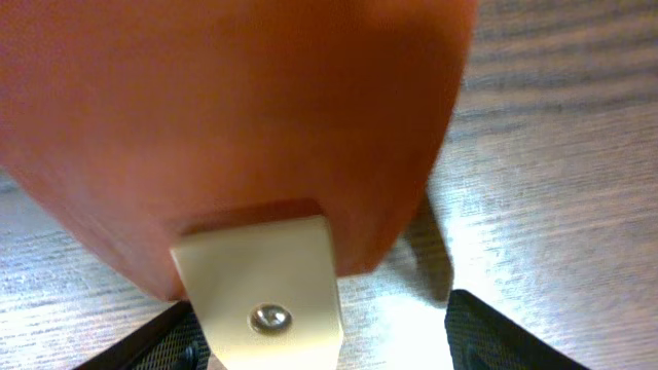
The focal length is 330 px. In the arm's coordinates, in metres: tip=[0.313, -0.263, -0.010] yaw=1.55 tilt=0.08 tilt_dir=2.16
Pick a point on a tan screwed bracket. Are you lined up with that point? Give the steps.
Tan screwed bracket: at (257, 267)
Spot straight below the gripper: (325, 306)
Error right in the picture: about -0.016 m
Error up in the picture: about 0.024 m
Picture right, in the arm's axes = (cos(yaw), sin(yaw)) = (cos(1.55), sin(1.55)) = (0.021, 1.000)
Picture up, in the arm's axes = (-sin(yaw), cos(yaw)) = (-1.000, 0.021)
Move = error right * picture right + error up * picture up = -0.016 * (0.021, 1.000) + 0.024 * (-1.000, 0.021) = (-0.024, -0.015) m
Target = tip + move = (0.313, -0.263) + (-0.024, -0.015) = (0.289, -0.278) m
Length of the move = sqrt((-0.024)^2 + (-0.015)^2) = 0.028 m
Lined up (within 0.02 m)? 0.028 >= 0.02, so no
